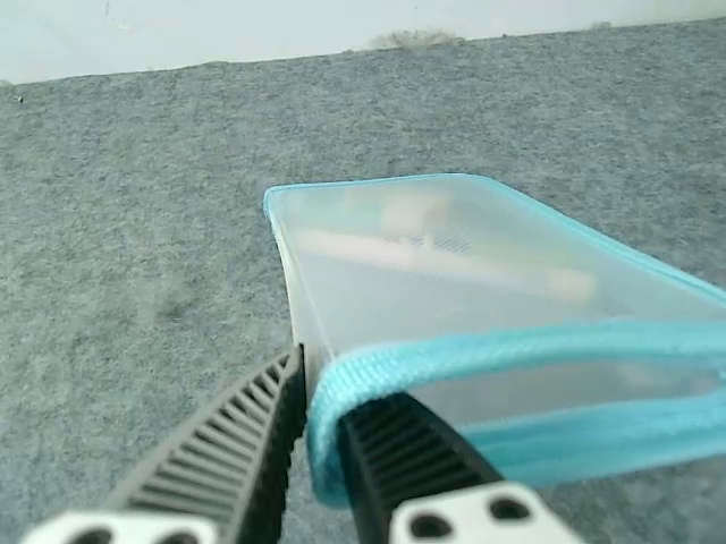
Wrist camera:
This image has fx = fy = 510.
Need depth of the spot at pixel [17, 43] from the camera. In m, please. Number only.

0.352

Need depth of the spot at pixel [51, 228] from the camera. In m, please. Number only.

0.276

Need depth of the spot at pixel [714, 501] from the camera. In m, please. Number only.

0.179

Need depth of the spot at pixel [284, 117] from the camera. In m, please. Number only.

0.315

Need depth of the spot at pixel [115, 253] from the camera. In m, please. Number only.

0.262

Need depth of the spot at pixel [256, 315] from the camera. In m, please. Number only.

0.235

